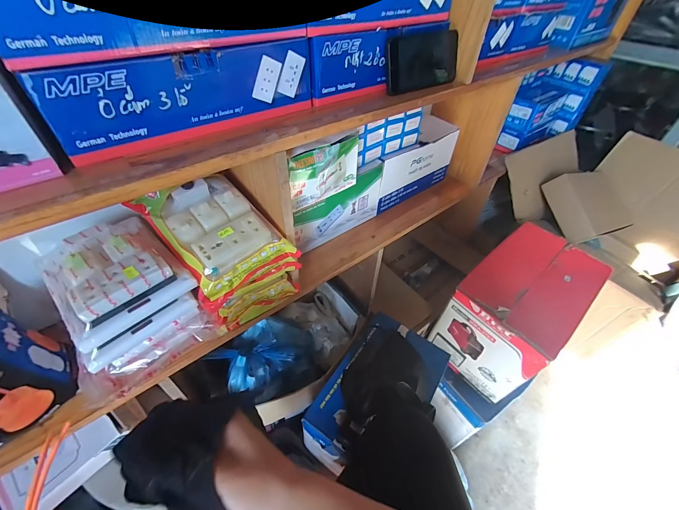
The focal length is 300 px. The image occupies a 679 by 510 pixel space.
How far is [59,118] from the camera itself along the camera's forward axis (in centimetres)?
27.6

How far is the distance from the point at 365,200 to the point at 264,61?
365 mm

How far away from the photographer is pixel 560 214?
0.924m

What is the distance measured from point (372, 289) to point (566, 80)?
0.967 metres

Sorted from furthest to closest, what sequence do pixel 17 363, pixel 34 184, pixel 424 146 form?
pixel 424 146 → pixel 17 363 → pixel 34 184

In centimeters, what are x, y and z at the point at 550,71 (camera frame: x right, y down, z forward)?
(71.5, -62.3, 101.5)

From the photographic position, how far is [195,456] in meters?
0.241

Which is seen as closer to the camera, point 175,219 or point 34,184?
point 34,184

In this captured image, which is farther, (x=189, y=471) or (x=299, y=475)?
(x=299, y=475)

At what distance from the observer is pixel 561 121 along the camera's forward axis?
1037mm

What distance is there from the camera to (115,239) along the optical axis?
40.0 cm

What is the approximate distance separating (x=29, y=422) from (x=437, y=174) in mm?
915

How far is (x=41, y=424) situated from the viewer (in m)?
0.398

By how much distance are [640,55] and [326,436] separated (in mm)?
1617

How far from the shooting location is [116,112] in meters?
0.295

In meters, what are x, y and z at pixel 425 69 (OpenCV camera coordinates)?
(0.145, -0.313, 0.505)

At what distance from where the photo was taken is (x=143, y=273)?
1.194 feet

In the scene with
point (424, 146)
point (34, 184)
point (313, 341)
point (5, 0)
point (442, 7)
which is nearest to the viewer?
point (5, 0)

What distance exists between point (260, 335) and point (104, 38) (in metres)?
0.636

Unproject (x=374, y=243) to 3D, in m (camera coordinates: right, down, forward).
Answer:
(0.079, -0.026, 0.683)

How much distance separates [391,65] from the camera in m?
0.457

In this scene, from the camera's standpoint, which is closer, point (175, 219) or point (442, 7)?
point (175, 219)

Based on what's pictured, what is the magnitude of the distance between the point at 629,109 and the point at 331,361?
1.792 meters
